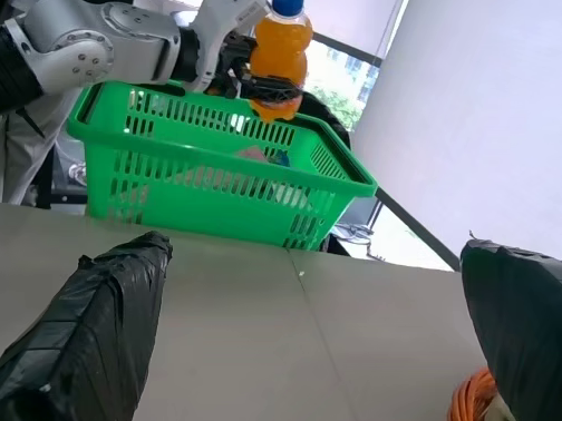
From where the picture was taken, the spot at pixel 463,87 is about 37.9 in away.
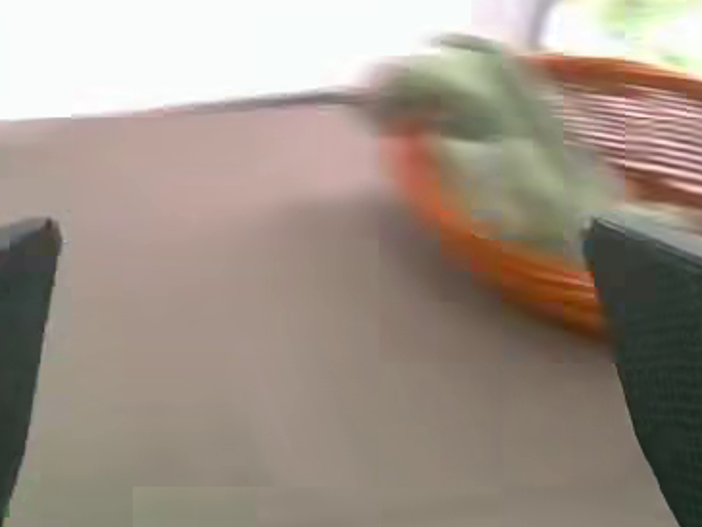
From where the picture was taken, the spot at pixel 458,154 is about 14.7 in away.
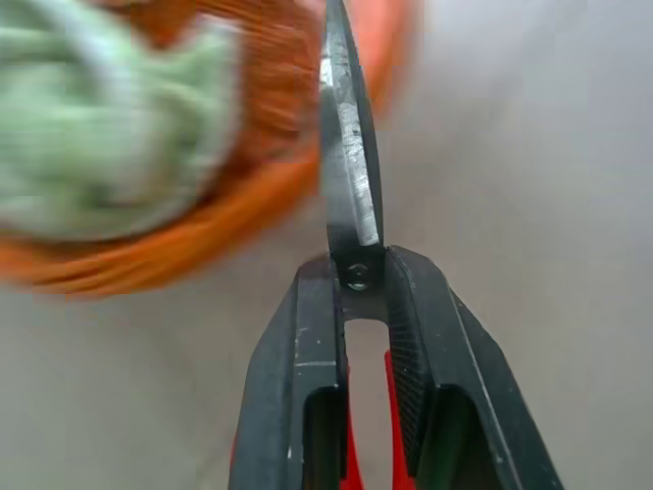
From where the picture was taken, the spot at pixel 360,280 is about 3.7 in away.
